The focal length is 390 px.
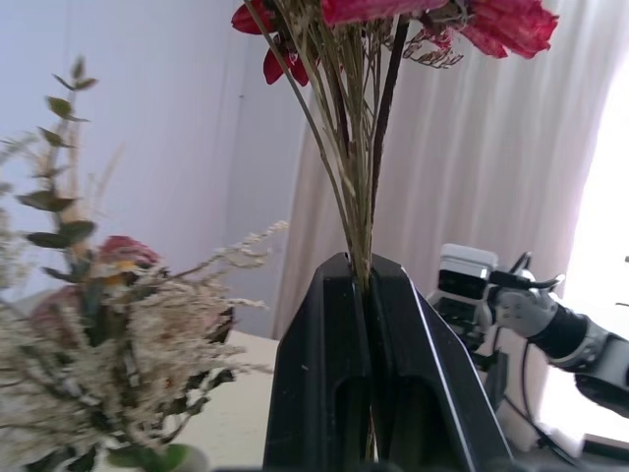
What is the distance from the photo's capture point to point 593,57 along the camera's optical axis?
46.40 inches

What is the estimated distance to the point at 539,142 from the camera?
1.257 m

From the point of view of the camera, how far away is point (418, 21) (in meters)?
0.086

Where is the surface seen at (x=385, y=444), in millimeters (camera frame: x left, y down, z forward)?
(-12, 35, 66)

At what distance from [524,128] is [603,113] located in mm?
230

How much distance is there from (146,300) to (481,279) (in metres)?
0.289

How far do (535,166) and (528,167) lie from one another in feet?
0.070

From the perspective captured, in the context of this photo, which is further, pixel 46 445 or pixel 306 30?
pixel 46 445

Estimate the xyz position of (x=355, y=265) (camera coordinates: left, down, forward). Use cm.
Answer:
(-0.8, 0.6, 8.0)

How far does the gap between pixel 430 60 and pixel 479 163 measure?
1322mm

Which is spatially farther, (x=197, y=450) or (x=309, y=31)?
(x=197, y=450)

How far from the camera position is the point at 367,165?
7.6 cm

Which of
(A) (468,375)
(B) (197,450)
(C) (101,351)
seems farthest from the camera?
(B) (197,450)

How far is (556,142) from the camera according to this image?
124.7 centimetres

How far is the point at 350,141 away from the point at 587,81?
1.477m

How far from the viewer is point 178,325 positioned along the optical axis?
21.2 centimetres

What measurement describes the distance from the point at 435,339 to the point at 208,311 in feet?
0.578

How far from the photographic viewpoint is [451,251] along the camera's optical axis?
0.375 meters

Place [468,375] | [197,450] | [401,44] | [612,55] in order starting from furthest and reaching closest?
1. [612,55]
2. [197,450]
3. [401,44]
4. [468,375]

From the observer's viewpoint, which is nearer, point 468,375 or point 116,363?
point 468,375

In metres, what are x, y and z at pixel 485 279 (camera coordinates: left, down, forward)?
(-0.159, 0.038, 0.360)

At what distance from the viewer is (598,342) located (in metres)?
0.380

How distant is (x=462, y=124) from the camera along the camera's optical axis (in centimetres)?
128.9
